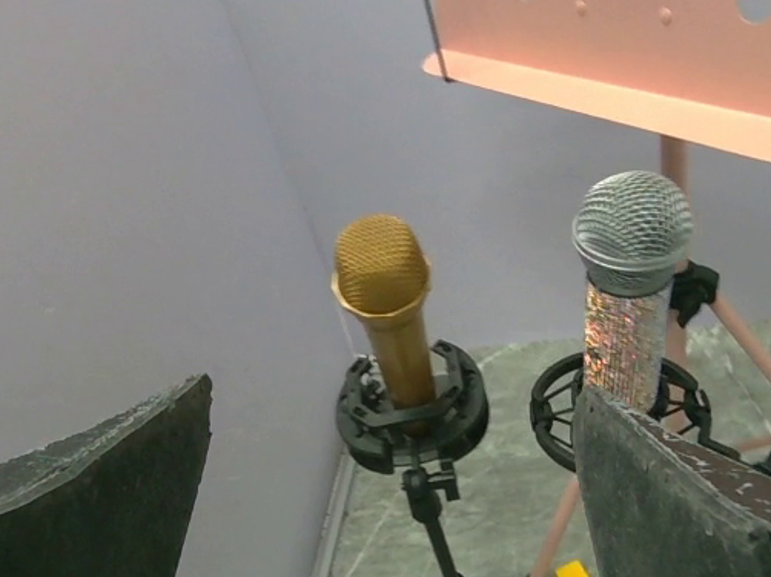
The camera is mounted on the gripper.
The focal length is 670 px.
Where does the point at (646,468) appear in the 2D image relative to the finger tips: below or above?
below
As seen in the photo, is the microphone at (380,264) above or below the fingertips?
above
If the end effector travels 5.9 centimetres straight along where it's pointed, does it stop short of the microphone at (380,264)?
yes
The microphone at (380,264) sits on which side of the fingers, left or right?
left
